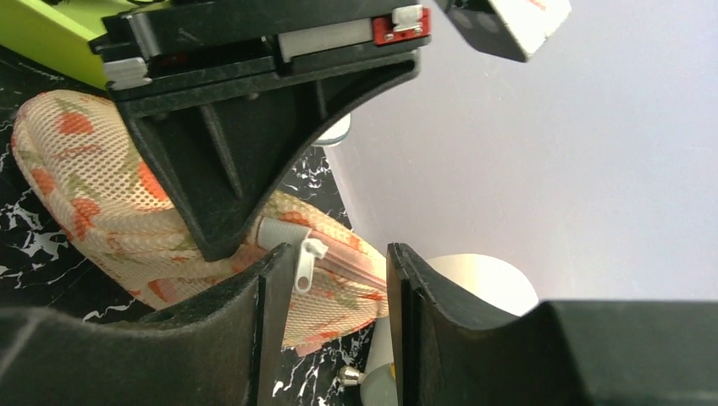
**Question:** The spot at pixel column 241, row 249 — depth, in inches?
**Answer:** 6.5 in

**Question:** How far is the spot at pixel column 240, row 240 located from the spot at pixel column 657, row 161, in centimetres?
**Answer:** 53.7 cm

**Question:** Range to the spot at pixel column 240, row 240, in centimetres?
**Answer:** 16.1 cm

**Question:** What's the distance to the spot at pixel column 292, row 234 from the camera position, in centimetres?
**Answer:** 15.6 cm

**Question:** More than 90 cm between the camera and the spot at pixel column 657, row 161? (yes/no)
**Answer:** No

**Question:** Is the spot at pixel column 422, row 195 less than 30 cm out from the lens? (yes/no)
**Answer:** No

